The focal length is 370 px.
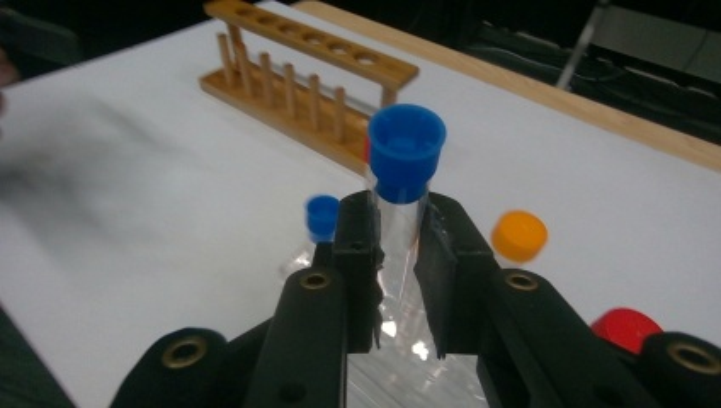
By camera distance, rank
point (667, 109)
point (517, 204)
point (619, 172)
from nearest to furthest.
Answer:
point (517, 204) < point (619, 172) < point (667, 109)

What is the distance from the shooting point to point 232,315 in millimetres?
248

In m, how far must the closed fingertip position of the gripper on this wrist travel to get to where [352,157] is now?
0.236

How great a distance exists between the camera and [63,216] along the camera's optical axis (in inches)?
11.62

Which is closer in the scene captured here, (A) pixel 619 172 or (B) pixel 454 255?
(B) pixel 454 255

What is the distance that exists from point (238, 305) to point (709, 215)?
41.7 centimetres

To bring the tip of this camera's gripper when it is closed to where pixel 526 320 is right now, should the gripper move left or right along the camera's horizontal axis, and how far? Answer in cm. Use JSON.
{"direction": "right", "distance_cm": 1.8}

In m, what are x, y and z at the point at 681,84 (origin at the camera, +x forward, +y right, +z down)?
(1.743, 1.525, -0.567)

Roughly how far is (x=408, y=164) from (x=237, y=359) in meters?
0.045

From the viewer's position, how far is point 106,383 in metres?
0.214

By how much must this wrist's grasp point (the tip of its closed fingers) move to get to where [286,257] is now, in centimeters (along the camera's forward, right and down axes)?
(16.9, -6.5, 3.5)

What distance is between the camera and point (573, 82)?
5.660 feet

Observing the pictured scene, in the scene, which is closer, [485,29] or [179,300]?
[179,300]

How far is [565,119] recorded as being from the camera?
431 mm

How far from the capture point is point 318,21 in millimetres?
591

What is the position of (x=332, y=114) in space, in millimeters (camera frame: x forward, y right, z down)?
(386, -28, -93)

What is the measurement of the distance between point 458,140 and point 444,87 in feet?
0.350

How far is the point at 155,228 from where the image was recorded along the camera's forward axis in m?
0.293

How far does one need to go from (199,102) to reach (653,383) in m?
0.446

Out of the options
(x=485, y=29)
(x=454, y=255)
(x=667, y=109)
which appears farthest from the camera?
(x=485, y=29)

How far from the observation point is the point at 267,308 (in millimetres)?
253

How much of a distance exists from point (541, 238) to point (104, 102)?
45.4 cm

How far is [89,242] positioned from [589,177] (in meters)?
0.445

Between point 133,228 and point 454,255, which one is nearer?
point 454,255

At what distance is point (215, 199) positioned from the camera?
0.317 meters

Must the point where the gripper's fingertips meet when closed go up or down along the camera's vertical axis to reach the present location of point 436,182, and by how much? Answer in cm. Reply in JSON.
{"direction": "up", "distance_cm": 2.6}

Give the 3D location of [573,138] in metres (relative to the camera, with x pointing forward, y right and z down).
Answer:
(0.406, 0.237, -0.072)
